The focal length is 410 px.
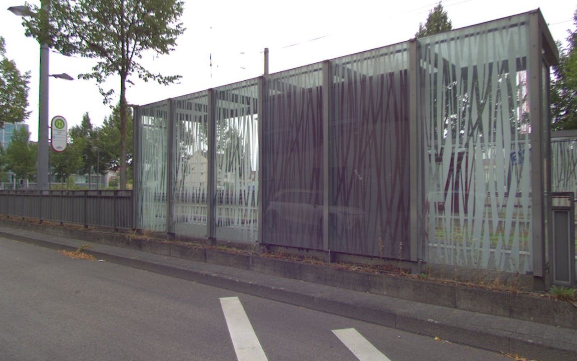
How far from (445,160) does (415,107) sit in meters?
0.68

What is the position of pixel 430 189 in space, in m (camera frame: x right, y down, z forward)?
(1.61, 0.10, 4.73)

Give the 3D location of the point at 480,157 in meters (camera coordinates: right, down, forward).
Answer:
(2.02, -0.23, 4.42)

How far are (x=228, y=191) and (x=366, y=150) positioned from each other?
2.55m

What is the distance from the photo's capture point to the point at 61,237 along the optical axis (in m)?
10.2

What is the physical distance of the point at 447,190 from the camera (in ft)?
14.8

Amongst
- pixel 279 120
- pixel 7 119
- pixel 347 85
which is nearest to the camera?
pixel 347 85

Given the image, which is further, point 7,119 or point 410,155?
point 7,119

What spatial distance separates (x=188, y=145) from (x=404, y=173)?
4.04 meters

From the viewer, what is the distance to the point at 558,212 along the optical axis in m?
3.98

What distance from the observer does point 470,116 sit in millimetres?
4464

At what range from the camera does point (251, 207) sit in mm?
6504

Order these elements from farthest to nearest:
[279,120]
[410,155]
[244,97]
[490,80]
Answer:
[244,97] → [279,120] → [410,155] → [490,80]

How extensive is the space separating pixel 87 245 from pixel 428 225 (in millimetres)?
7455

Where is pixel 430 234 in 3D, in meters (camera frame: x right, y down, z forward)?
(1.61, 0.59, 4.75)

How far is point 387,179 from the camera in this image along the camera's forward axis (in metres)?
5.15

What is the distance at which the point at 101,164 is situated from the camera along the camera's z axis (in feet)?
186

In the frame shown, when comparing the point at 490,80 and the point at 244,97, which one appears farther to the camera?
the point at 244,97

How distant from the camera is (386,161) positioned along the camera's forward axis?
5168 mm

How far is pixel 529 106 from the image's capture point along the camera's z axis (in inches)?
165

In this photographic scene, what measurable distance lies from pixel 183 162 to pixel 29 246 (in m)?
5.58

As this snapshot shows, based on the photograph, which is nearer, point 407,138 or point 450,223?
point 450,223

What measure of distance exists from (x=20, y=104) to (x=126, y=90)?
8349mm
